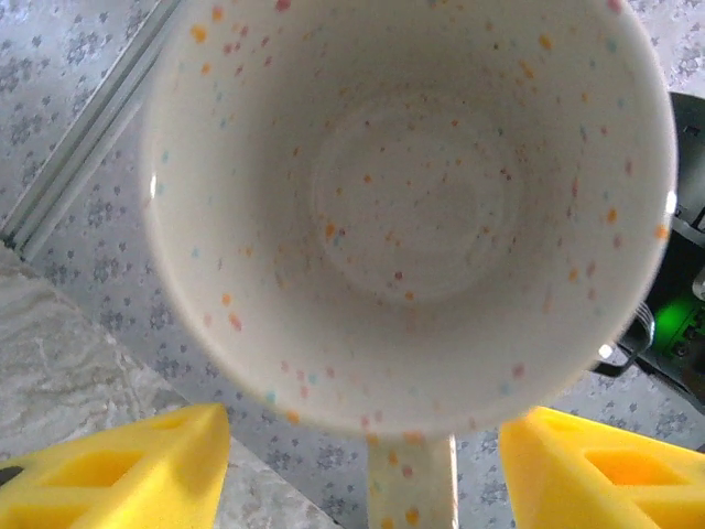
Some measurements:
Prompt: please estimate depth for point <564, 483>
Give it in cm. Answer in JSON.
Response: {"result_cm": 6.5}

Prompt: please estimate depth for point <678, 122>
Give it in cm. Answer in JSON.
Response: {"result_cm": 20.8}

Prompt: please estimate depth for point <666, 435>
Give it in cm. Answer in JSON.
Response: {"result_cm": 63.1}

